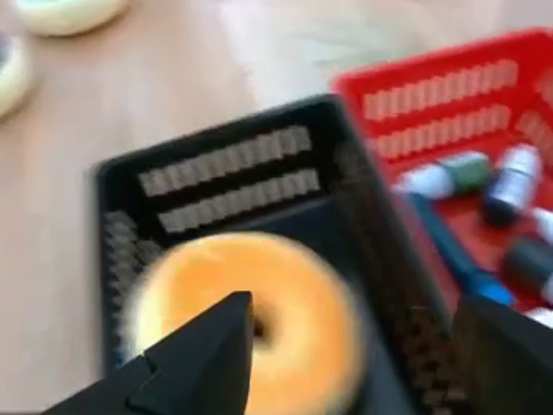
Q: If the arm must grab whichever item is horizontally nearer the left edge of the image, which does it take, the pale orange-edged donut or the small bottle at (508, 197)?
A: the pale orange-edged donut
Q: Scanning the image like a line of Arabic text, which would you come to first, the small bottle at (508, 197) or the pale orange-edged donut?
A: the small bottle
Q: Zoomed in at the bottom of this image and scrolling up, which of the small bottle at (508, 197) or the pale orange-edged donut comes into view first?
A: the pale orange-edged donut
